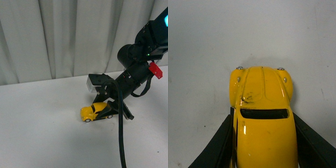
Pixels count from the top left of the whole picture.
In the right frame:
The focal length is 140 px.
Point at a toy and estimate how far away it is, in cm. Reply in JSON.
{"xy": [262, 116], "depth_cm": 8.3}
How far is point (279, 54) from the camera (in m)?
0.130
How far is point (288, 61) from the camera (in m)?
0.129
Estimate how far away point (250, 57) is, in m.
0.128
